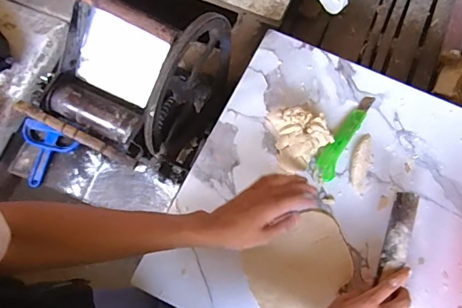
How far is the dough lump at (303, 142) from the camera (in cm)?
66.6
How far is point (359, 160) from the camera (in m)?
0.672
